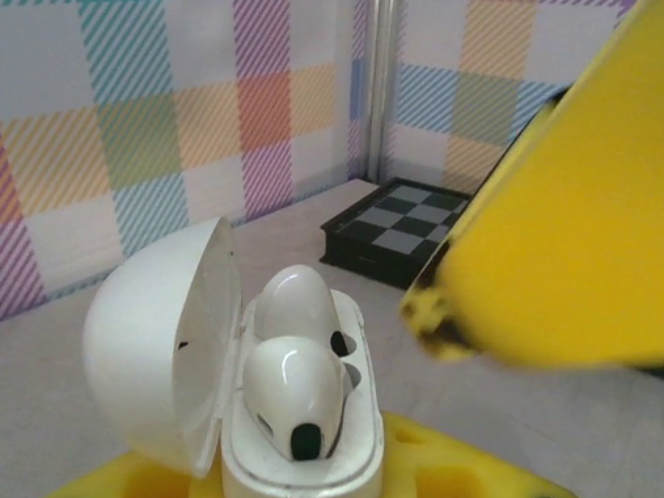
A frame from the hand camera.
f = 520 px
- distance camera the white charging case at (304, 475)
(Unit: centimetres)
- 5.5cm
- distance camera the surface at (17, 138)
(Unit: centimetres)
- 42.8cm
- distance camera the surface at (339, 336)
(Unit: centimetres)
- 8.1cm
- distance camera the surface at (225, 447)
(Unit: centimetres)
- 5.9cm
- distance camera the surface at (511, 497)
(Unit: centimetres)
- 6.2cm
